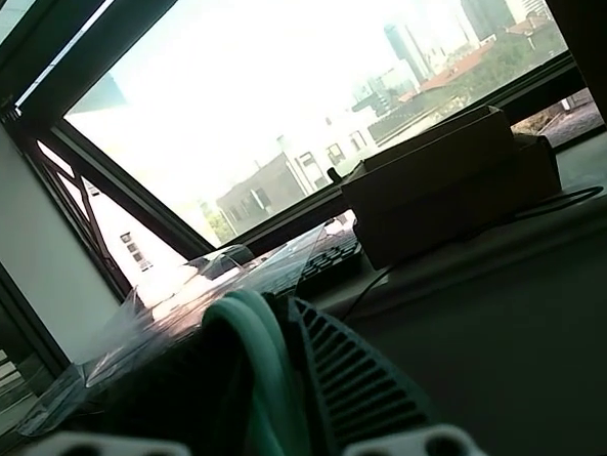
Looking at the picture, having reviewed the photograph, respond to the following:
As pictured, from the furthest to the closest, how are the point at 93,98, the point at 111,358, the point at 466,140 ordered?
the point at 93,98, the point at 111,358, the point at 466,140

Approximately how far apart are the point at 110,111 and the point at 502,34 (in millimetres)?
677

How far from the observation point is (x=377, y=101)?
2.529ft

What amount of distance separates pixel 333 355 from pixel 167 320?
54.0 centimetres

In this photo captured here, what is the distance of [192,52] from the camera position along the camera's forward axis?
30.99 inches

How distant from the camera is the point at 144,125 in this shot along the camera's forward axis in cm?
87.2

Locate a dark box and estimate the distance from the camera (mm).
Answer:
[443, 183], 399 mm

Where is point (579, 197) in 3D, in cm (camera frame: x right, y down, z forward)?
(21.3, -2.4, 36.2)

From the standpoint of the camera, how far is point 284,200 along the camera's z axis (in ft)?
2.966

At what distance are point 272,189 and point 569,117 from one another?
0.505 m

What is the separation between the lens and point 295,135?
2.729 feet

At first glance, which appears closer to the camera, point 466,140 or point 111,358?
point 466,140

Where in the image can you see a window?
(280, 101)

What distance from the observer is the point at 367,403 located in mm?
90

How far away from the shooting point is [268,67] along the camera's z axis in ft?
2.563

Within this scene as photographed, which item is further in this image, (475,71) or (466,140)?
(475,71)

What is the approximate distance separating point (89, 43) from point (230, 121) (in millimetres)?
253

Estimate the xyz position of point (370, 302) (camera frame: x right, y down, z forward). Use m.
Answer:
(0.063, 0.071, 0.440)

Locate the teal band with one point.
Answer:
[261,390]

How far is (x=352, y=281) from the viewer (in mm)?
471
